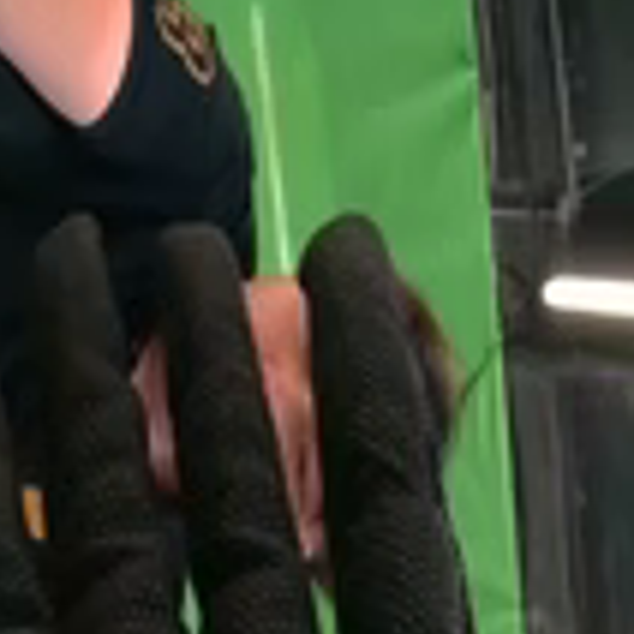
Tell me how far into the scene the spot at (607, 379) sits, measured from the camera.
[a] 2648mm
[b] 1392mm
[a] 2648mm
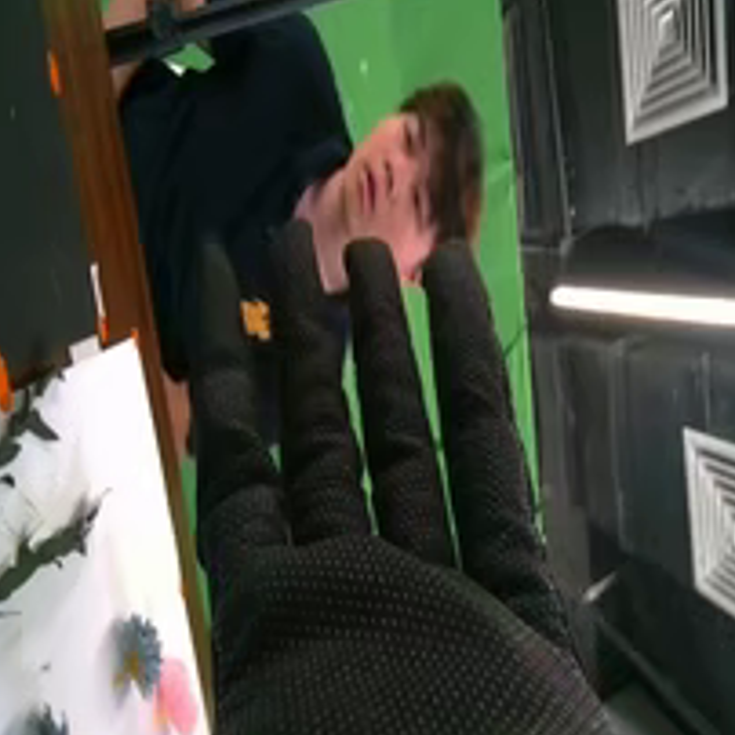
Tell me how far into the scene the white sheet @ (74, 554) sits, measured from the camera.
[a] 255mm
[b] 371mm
[a] 255mm
